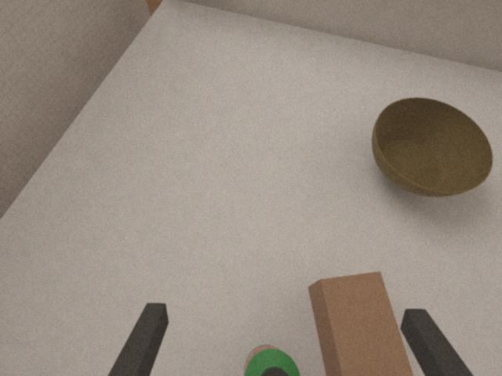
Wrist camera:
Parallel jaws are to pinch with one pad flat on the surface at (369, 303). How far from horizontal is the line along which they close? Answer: 90 deg.
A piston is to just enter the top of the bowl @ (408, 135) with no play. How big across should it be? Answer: 16.8 cm.
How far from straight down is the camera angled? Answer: 26 deg.
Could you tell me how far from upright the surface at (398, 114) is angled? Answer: 25 deg.
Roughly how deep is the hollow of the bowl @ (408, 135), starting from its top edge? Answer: 6.7 cm.
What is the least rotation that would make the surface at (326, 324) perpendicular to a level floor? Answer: 1 deg.
